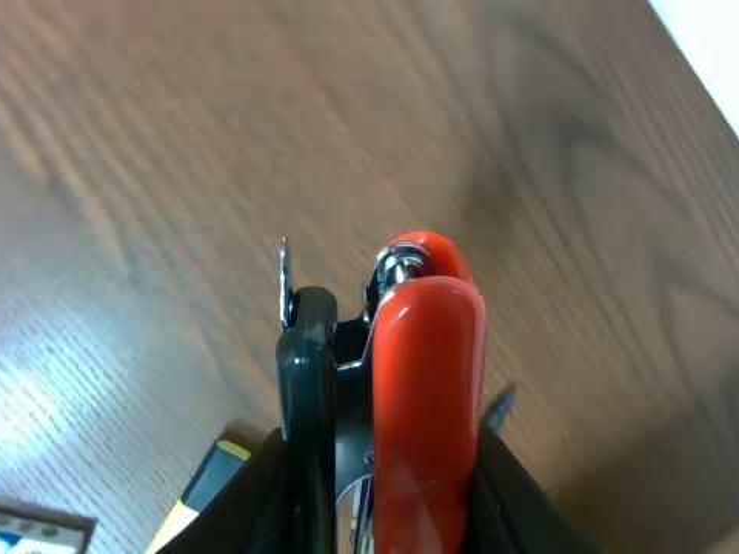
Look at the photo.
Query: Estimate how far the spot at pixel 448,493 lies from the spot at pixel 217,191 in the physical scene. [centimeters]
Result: Just about 22 centimeters.
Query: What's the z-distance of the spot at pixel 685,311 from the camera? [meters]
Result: The camera is 0.32 meters from the spot at pixel 685,311.
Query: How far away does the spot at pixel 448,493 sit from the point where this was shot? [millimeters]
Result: It's 78 millimeters away.
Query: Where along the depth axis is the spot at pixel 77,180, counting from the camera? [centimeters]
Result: 25 centimeters from the camera.
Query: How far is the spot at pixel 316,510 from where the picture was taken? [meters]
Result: The spot at pixel 316,510 sits about 0.08 meters away.
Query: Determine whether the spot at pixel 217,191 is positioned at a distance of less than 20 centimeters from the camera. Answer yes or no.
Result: no
